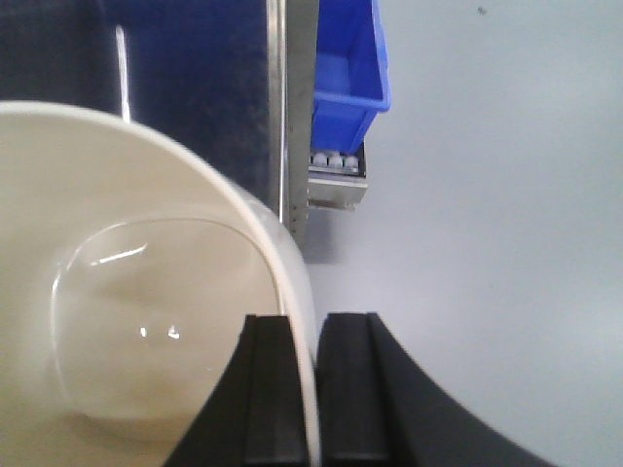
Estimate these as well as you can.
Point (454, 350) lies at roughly 1114 mm from the camera.
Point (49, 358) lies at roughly 171 mm from the camera.
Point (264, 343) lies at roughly 100 mm from the camera.
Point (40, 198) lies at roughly 154 mm from the camera.
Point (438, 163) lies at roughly 1339 mm from the camera.
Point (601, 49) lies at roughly 1620 mm from the camera.
